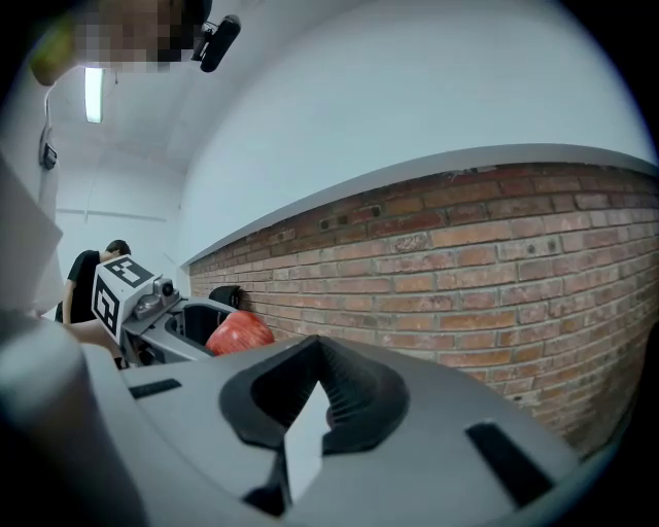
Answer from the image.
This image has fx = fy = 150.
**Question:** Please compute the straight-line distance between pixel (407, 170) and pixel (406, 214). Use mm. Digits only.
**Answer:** 130

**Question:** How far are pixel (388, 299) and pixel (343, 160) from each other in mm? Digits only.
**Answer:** 409

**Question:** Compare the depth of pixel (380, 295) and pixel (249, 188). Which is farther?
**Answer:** pixel (249, 188)

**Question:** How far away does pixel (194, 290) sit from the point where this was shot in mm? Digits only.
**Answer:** 1566

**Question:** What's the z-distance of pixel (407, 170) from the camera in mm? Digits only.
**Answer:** 321

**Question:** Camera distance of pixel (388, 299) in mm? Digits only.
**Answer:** 439

